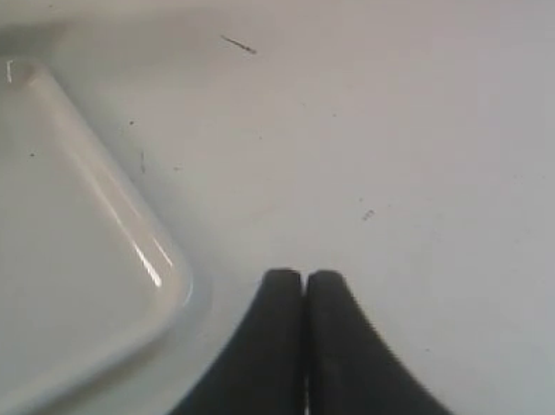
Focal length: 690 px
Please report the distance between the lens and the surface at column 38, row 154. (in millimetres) 383 mm
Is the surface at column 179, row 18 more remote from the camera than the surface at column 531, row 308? Yes
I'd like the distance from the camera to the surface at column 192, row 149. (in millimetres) 379 mm
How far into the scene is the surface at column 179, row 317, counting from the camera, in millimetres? 299 mm
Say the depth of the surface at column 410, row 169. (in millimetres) 355 mm
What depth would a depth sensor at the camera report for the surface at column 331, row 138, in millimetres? 377 mm
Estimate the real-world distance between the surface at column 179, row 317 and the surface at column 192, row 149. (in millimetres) 111 mm
